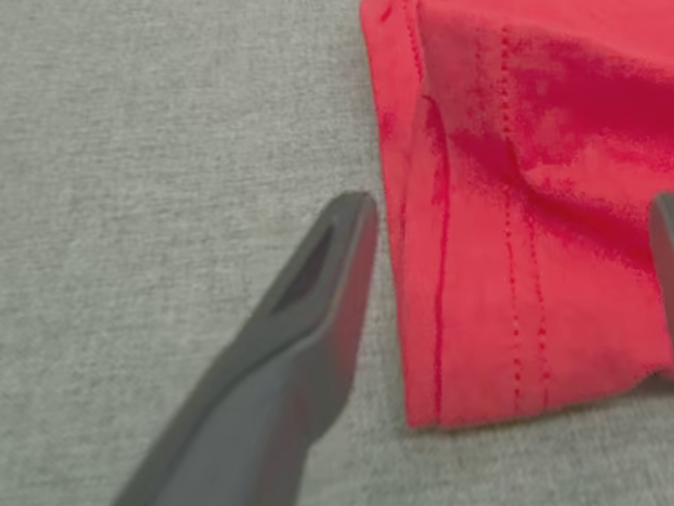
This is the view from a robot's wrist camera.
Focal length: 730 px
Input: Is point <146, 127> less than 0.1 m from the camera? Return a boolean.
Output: False
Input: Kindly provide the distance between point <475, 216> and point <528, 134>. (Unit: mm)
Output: I'd say 21 mm.
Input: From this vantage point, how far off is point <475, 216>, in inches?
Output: Looks like 5.8 in.
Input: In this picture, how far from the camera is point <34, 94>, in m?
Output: That's 0.203 m.
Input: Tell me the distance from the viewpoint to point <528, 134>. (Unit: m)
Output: It's about 0.146 m away.
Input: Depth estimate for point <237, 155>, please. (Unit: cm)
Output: It's about 17.7 cm away.
